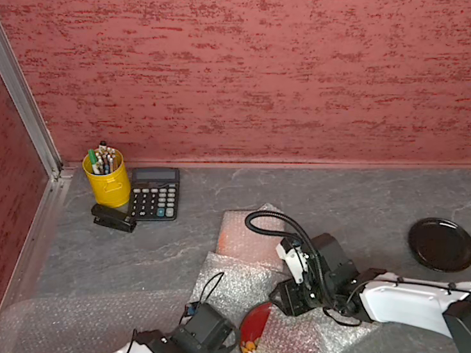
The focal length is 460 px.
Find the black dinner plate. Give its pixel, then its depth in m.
(431, 240), 1.078 m
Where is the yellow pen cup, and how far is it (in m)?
(107, 172), 1.053 m
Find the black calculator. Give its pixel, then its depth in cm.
(155, 191), 114.5 cm
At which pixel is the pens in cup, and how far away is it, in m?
(104, 159), 1.014 m
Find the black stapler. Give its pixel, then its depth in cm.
(113, 218), 108.9 cm
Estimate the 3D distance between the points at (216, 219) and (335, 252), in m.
0.424
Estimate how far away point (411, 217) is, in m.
1.137
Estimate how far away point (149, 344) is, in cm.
62.4
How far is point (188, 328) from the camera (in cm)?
69.4
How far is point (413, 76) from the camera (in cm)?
104.9
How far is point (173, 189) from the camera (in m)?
1.156
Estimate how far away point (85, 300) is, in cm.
97.8
